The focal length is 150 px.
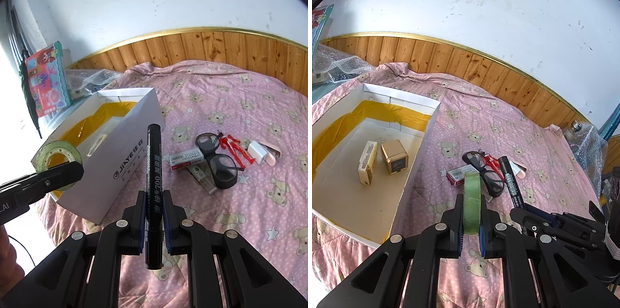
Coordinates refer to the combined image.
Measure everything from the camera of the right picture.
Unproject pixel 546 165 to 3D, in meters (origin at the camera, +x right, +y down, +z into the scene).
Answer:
(0.334, 0.043, 0.534)

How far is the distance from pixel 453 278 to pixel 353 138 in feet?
1.29

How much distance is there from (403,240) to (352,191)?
257 mm

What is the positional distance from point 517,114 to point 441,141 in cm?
46.3

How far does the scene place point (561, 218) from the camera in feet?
0.46

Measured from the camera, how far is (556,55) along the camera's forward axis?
48.9 centimetres

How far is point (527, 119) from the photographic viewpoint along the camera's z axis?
0.73m

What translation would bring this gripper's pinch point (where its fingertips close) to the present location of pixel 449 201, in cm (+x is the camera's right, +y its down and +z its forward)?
(-3.7, 5.6, 15.5)

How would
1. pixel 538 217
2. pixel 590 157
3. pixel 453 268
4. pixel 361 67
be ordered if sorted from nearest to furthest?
pixel 538 217 → pixel 453 268 → pixel 361 67 → pixel 590 157

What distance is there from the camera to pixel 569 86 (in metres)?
0.60

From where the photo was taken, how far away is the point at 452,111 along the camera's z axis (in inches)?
21.47

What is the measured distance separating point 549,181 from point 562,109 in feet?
1.66

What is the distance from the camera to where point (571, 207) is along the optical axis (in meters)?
0.42

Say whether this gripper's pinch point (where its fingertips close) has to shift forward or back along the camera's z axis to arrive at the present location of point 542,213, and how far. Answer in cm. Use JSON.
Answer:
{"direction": "forward", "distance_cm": 2.2}

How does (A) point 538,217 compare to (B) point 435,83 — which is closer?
(A) point 538,217

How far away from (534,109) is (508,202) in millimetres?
600

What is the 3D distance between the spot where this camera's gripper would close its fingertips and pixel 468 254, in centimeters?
17.8

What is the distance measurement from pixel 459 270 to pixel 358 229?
20.0 cm

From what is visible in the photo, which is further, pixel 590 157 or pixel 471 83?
pixel 590 157

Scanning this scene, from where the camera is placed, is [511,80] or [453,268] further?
[511,80]

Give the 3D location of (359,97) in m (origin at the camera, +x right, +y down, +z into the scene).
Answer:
(-0.276, -0.149, 0.284)

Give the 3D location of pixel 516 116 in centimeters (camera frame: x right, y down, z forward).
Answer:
(25.7, -19.2, 69.2)

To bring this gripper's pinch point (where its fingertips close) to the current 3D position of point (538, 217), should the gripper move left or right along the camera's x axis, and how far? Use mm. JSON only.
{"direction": "right", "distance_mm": 78}

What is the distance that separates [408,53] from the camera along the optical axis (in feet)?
1.74

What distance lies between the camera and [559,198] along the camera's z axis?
429 millimetres

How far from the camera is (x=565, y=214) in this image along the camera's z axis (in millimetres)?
149

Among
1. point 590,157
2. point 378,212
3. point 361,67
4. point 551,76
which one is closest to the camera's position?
point 378,212
